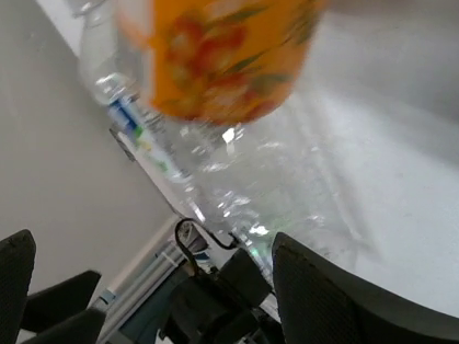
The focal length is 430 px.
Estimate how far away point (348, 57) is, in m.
0.17
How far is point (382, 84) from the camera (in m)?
0.17
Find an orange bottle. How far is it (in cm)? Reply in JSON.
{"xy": [220, 2], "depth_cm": 9.8}
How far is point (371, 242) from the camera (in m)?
0.29
